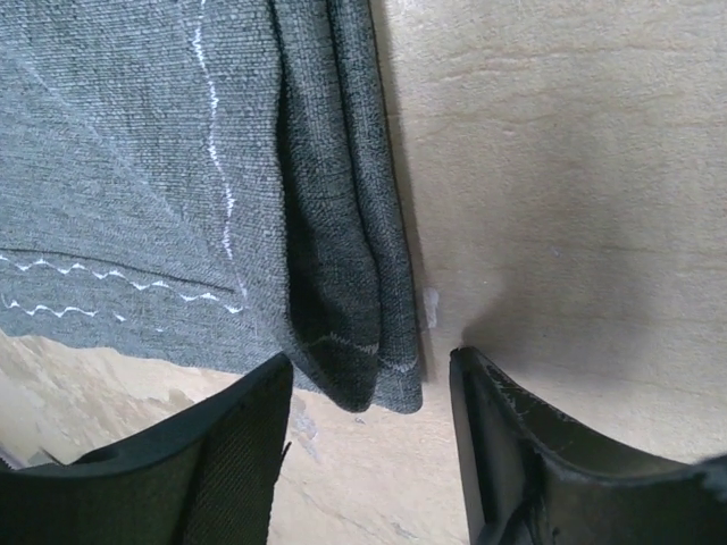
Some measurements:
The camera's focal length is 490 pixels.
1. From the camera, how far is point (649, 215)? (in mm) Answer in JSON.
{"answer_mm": 103}
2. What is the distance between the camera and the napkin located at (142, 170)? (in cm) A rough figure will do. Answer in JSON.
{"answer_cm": 14}
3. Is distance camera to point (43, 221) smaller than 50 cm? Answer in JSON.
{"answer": true}
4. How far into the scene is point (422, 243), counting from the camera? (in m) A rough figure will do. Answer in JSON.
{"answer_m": 0.13}
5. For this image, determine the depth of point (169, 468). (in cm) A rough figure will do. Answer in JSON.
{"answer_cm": 7}
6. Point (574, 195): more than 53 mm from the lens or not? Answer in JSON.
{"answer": true}
